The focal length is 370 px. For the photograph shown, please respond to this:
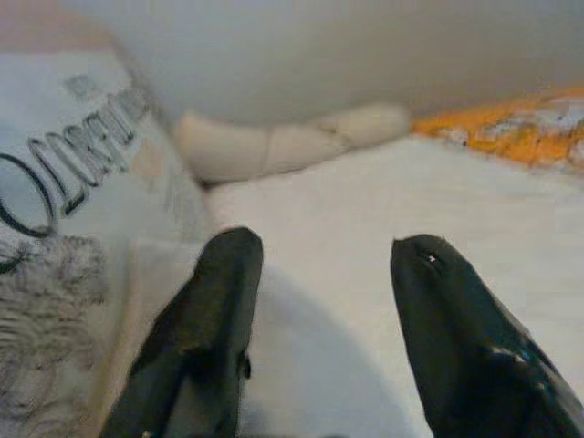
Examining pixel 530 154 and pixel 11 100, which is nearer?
pixel 11 100

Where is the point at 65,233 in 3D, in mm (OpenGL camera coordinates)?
(-158, -8, -252)

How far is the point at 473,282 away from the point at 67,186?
1.007ft

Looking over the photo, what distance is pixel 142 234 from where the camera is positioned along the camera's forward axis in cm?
36.8

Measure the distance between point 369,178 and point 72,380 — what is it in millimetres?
816

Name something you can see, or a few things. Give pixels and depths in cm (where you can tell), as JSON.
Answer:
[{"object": "bolster", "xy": [292, 142]}, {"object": "orange blanket", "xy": [511, 129], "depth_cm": 106.3}]

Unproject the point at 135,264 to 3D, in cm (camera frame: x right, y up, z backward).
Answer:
(-13.6, -3.7, -31.2)

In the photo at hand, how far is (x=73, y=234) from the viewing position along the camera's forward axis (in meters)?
0.259

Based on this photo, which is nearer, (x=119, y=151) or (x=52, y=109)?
(x=52, y=109)

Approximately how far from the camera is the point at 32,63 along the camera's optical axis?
0.365 m

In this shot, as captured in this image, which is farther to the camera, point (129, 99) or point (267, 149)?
point (267, 149)

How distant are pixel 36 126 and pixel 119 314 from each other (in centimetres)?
17.4

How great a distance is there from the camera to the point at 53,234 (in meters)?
0.240

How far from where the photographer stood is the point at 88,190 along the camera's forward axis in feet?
1.046

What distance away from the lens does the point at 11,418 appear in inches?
5.92

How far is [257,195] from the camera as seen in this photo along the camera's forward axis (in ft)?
3.046

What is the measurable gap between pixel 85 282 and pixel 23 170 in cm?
9.0

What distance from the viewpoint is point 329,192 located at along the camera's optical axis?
89.0 centimetres
